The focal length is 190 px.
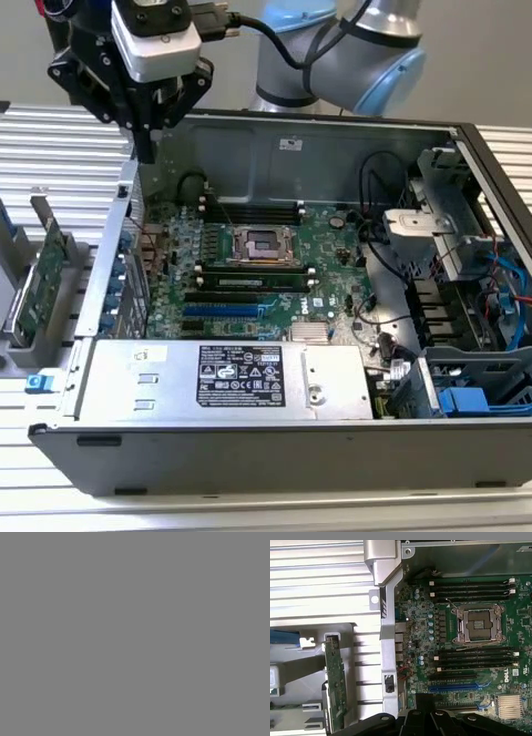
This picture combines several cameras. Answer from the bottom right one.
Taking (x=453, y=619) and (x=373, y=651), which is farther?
(x=373, y=651)

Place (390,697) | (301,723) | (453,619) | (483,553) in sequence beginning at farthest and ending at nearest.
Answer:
1. (301,723)
2. (453,619)
3. (483,553)
4. (390,697)

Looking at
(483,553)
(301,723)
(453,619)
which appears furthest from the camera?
(301,723)

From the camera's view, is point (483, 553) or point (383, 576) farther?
point (483, 553)

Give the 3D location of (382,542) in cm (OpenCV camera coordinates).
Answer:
(-2.0, -10.4, 20.9)

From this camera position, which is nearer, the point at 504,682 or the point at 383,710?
the point at 383,710

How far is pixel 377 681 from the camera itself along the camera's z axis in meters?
0.382

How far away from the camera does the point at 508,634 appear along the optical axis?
0.350m

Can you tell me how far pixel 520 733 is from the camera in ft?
0.285

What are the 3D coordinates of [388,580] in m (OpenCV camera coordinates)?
(-0.014, -0.067, 0.223)

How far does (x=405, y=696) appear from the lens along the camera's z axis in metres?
0.348

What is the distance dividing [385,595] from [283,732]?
1.202 ft

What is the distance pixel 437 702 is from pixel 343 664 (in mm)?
193

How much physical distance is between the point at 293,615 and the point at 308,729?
22.4 cm

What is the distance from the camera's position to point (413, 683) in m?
0.357

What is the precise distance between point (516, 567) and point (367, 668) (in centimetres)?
32.9

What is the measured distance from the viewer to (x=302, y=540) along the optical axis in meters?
0.388

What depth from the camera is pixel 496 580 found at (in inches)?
13.66

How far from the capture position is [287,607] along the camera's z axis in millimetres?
390

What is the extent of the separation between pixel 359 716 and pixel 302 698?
119 mm

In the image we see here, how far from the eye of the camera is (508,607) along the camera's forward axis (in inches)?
13.75

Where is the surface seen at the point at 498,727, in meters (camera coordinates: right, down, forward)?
(0.050, 0.046, 0.094)

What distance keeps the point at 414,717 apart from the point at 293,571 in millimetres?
403
